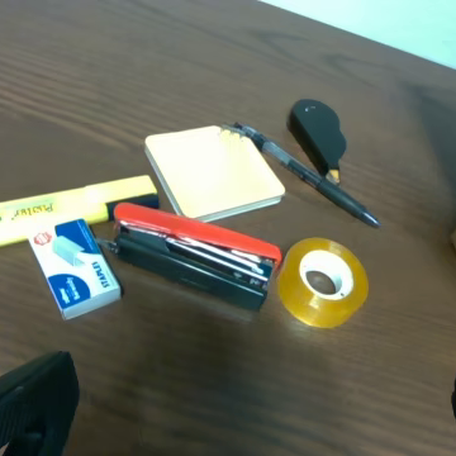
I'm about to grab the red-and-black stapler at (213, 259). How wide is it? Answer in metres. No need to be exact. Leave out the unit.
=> 0.04
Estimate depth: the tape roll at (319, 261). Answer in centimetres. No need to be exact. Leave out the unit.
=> 26
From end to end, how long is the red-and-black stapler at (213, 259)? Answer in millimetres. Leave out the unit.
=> 93
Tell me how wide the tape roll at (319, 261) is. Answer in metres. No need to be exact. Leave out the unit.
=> 0.05
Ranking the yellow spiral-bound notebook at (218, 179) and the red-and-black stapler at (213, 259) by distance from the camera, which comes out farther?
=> yellow spiral-bound notebook
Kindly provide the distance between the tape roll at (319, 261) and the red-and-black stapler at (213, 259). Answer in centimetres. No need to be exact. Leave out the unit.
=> 7
